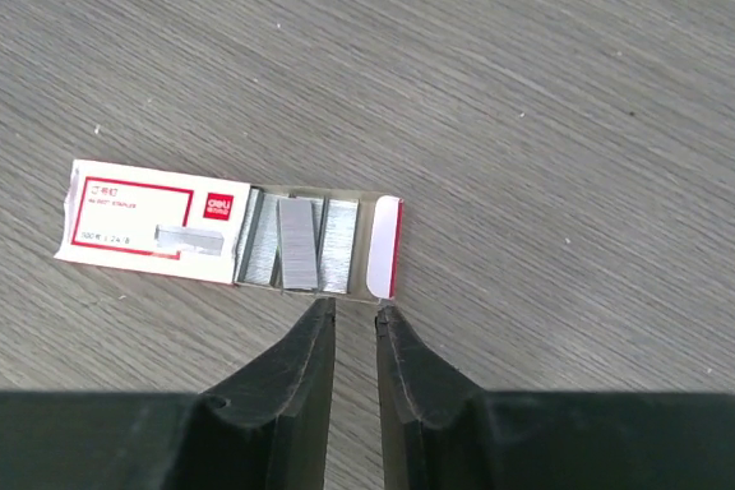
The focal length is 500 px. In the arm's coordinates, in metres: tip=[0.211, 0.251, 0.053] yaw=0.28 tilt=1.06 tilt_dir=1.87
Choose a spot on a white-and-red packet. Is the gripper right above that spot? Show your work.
White-and-red packet: pixel (144, 220)
Going straight down, the gripper lands at: (360, 322)
Gap right in the image ≈ -0.078 m
Gap up in the image ≈ 0.035 m
Image right, in the arm's axes = (cos(yaw), sin(yaw)) = (cos(0.28), sin(0.28)) = (0.961, 0.276)
Image up, in the arm's axes = (-sin(yaw), cos(yaw)) = (-0.276, 0.961)
Move = gap right × image right + gap up × image up = -0.078 × (0.961, 0.276) + 0.035 × (-0.276, 0.961) = (-0.085, 0.012) m
Goal = tip + move = (0.211, 0.251) + (-0.085, 0.012) = (0.126, 0.263) m
Length of the move = √((-0.085)² + 0.012²) = 0.086 m
Lined up (within 0.02 m)? 0.086 ≥ 0.02, so no
